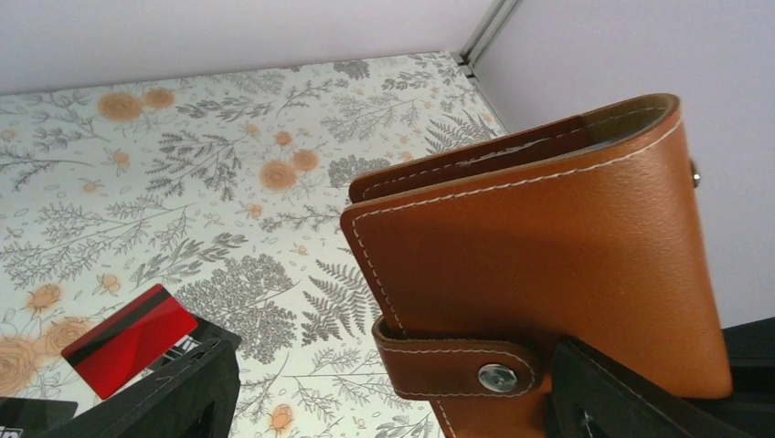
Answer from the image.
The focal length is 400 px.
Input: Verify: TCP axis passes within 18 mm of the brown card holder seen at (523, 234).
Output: No
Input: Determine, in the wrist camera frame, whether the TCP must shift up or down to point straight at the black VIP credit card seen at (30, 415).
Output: Down
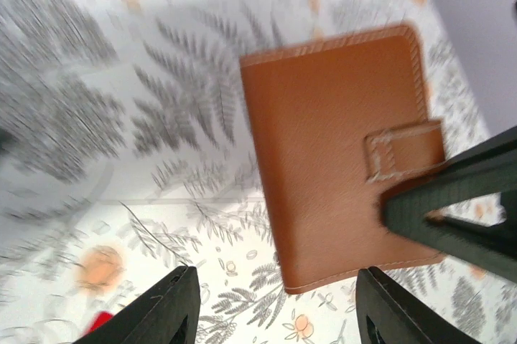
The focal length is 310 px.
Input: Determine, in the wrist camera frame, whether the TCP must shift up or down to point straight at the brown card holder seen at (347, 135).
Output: Up
